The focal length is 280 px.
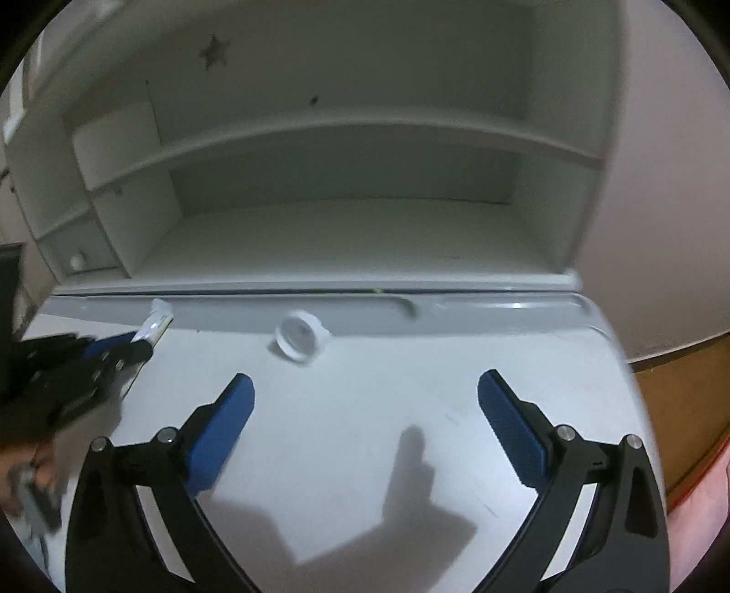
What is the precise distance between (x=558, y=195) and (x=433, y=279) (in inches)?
6.17

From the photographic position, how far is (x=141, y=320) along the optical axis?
218mm

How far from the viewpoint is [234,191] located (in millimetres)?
328

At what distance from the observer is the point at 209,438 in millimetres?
72

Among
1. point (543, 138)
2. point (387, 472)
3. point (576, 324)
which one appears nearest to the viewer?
point (387, 472)

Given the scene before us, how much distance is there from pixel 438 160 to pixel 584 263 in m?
0.375

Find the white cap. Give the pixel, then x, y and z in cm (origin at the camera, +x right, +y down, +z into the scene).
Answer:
(299,338), at (-4.4, 2.3, 19.5)

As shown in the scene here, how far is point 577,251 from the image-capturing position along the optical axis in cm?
20.0

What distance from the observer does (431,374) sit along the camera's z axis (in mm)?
174

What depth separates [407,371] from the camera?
177 millimetres

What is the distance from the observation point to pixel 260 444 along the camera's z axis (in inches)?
5.69

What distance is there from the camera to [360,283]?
236mm

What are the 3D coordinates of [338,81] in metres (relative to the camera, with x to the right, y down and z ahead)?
(-0.025, -0.236, 0.231)

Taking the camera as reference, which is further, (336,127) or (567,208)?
(567,208)

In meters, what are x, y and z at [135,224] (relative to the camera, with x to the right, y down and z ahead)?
(-0.294, -0.104, 0.269)

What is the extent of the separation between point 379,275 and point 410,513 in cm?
18.4

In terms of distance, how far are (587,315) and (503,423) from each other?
19.1 centimetres

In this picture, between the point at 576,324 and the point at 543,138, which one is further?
the point at 576,324
